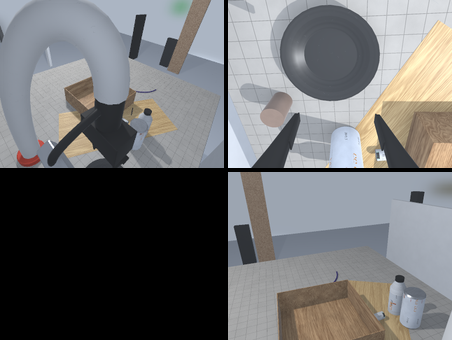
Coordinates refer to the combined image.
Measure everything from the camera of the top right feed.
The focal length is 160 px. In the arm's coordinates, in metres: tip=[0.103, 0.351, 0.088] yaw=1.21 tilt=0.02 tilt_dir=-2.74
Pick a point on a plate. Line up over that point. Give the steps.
Plate: pixel (330, 52)
Going straight down, the gripper lands at: (339, 57)
Error right in the picture ~ -0.018 m
Error up in the picture ~ 0.008 m
Picture right, in the arm's axes = (cos(yaw), sin(yaw)) = (cos(1.21), sin(1.21)) = (0.353, 0.936)
Picture up, in the arm's axes = (-sin(yaw), cos(yaw)) = (-0.936, 0.353)
Move = error right * picture right + error up * picture up = -0.018 * (0.353, 0.936) + 0.008 * (-0.936, 0.353) = (-0.014, -0.014) m
Goal = tip + move = (0.103, 0.351) + (-0.014, -0.014) = (0.089, 0.337) m
Distance to move = sqrt((-0.014)**2 + (-0.014)**2) = 0.01980 m
Already lined up (within 0.02 m)? 0.01980 < 0.02, so yes
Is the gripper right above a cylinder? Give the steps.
Cylinder: pixel (276, 110)
Going straight down, the gripper lands at: (339, 57)
Error right in the picture ~ -0.108 m
Error up in the picture ~ -0.079 m
Picture right, in the arm's axes = (cos(yaw), sin(yaw)) = (cos(1.21), sin(1.21)) = (0.353, 0.936)
Picture up, in the arm's axes = (-sin(yaw), cos(yaw)) = (-0.936, 0.353)
Move = error right * picture right + error up * picture up = -0.108 * (0.353, 0.936) + (-0.079) * (-0.936, 0.353) = (0.036, -0.129) m
Goal = tip + move = (0.103, 0.351) + (0.036, -0.129) = (0.139, 0.222) m
Distance to move = sqrt(0.036**2 + (-0.129)**2) = 0.134 m
Lined up (within 0.02 m)? 0.134 >= 0.02, so no
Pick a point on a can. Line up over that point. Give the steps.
Can: pixel (345, 148)
Going straight down, the gripper lands at: (339, 57)
Error right in the picture ~ 0.014 m
Error up in the picture ~ -0.159 m
Picture right, in the arm's axes = (cos(yaw), sin(yaw)) = (cos(1.21), sin(1.21)) = (0.353, 0.936)
Picture up, in the arm's axes = (-sin(yaw), cos(yaw)) = (-0.936, 0.353)
Move = error right * picture right + error up * picture up = 0.014 * (0.353, 0.936) + (-0.159) * (-0.936, 0.353) = (0.154, -0.043) m
Goal = tip + move = (0.103, 0.351) + (0.154, -0.043) = (0.257, 0.308) m
Distance to move = sqrt(0.154**2 + (-0.043)**2) = 0.160 m
Already lined up (within 0.02 m)? 0.160 >= 0.02, so no
